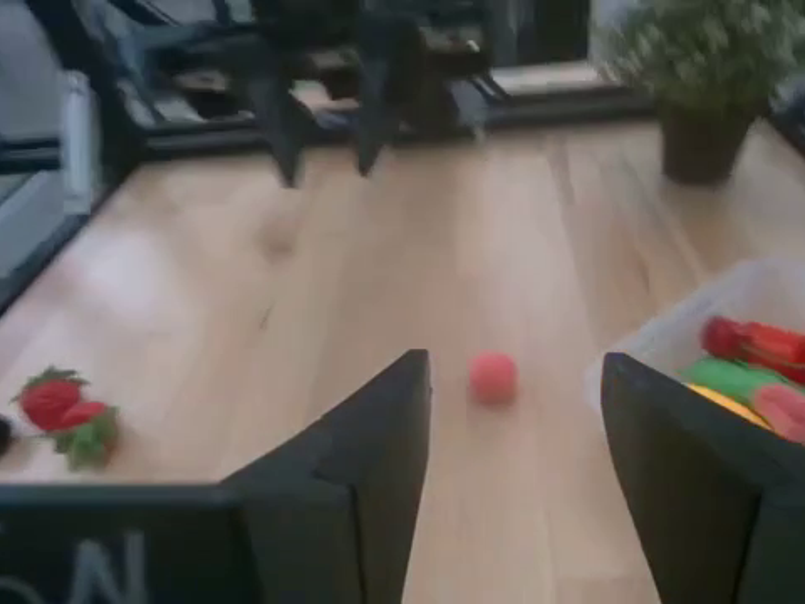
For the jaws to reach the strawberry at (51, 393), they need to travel 0.269 m left, 0.117 m down and 0.197 m forward.
